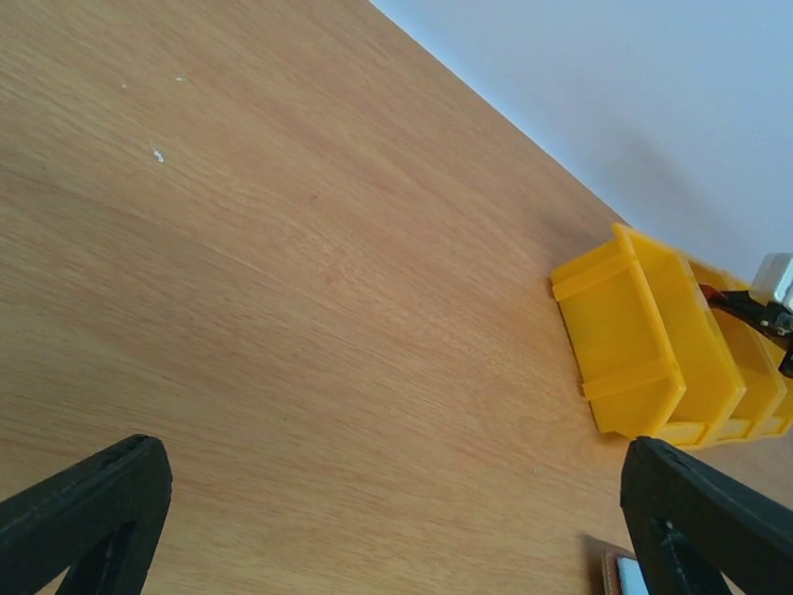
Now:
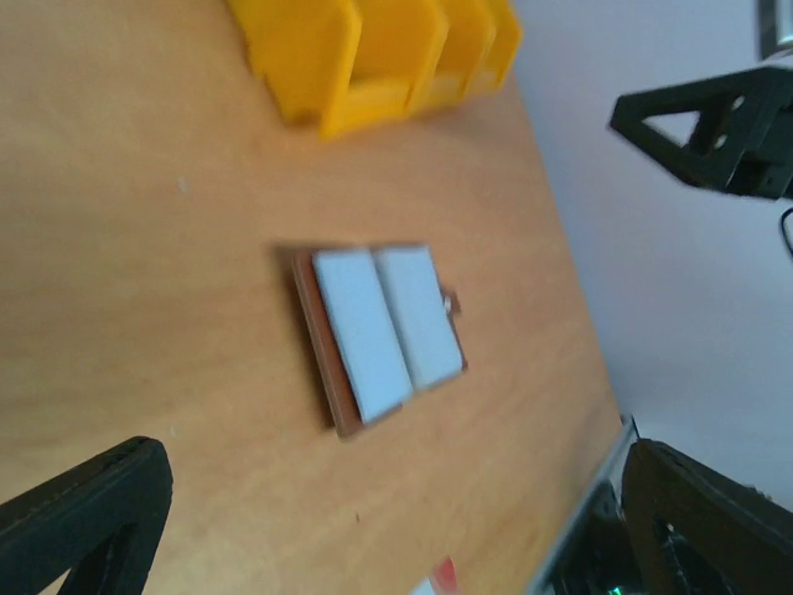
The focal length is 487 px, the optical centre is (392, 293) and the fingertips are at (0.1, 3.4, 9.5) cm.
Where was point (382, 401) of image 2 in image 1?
out of view
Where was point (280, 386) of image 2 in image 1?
out of view
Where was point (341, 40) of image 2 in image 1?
[667, 395]
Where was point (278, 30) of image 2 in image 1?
[611, 375]
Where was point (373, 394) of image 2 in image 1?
out of view
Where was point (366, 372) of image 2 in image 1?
out of view
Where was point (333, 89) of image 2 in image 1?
[653, 425]
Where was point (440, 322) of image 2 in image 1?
out of view
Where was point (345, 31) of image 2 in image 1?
[671, 390]
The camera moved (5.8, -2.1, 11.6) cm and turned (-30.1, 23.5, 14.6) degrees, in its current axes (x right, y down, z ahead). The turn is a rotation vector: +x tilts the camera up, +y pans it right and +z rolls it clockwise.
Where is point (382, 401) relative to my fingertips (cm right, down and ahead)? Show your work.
Same point in image 1: out of view, so can't triangulate
Depth ~ 27.3 cm
Right of the camera = (x - centre x) * depth / focal length = (382 - 392) * 27.3 / 487 = -0.6 cm
Down from the camera = (y - centre y) * depth / focal length = (401 - 293) * 27.3 / 487 = 6.1 cm
From the fingertips = (right, down, depth) - fingertips = (-0.6, 6.1, 27.3) - (0.1, 3.4, 9.5) = (-0.7, 2.7, 17.8) cm
Would the fingertips close on that exact spot? no
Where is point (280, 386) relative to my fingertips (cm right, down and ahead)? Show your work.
Same point in image 1: out of view, so can't triangulate
Depth ~ 24.3 cm
Right of the camera = (x - centre x) * depth / focal length = (280 - 392) * 24.3 / 487 = -5.6 cm
Down from the camera = (y - centre y) * depth / focal length = (386 - 293) * 24.3 / 487 = 4.6 cm
From the fingertips = (right, down, depth) - fingertips = (-5.6, 4.6, 24.3) - (0.1, 3.4, 9.5) = (-5.7, 1.2, 14.8) cm
Would the fingertips close on that exact spot? no
